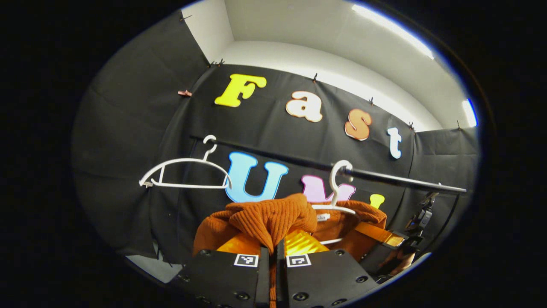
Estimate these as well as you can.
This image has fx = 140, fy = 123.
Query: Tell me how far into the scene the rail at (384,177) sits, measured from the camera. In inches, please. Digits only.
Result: 6.9
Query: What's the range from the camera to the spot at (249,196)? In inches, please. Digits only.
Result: 28.1
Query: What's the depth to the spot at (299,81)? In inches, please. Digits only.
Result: 33.9
